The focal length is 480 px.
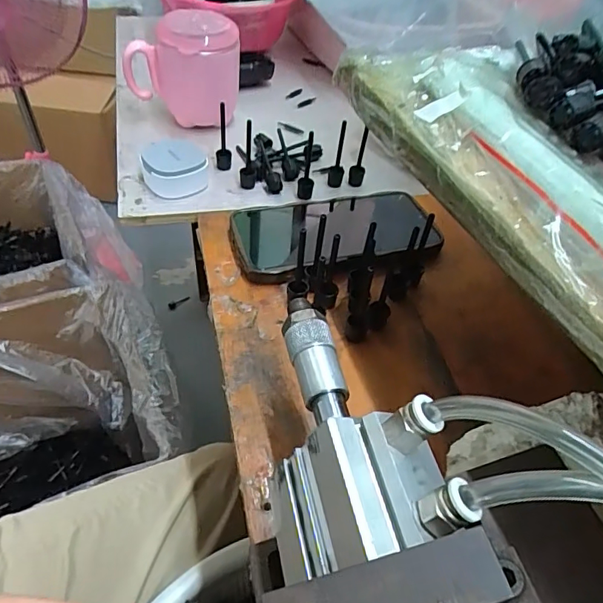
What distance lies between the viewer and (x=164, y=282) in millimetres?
1349

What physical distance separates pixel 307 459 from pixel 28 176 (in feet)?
3.006

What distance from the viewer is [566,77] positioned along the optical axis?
0.805 feet

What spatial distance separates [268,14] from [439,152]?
18.80 inches

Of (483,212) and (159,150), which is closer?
(483,212)

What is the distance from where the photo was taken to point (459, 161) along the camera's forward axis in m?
0.226

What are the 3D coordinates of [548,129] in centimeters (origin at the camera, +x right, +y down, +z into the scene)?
(12.1, -8.4, 23.6)

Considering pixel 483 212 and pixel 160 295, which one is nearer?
pixel 483 212

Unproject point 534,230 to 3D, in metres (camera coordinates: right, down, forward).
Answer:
(0.091, -0.028, 0.188)

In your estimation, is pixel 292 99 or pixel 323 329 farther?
pixel 292 99

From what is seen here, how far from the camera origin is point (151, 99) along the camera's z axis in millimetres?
502

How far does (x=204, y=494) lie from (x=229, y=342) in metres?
0.176

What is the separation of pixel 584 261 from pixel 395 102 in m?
0.141

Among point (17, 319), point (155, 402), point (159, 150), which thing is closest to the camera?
point (159, 150)

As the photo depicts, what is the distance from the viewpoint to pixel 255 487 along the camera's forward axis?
0.258 m

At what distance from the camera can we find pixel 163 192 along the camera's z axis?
42.5 cm

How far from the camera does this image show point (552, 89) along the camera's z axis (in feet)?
0.763

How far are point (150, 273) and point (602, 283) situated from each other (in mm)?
1291

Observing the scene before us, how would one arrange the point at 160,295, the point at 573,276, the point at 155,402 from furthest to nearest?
the point at 160,295 → the point at 155,402 → the point at 573,276

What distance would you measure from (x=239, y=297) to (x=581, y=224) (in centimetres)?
22.8

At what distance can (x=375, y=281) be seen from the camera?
1.128 feet

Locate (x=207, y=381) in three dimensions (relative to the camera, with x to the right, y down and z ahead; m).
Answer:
(-0.223, 0.190, 1.147)

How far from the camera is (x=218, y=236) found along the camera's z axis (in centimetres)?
39.2
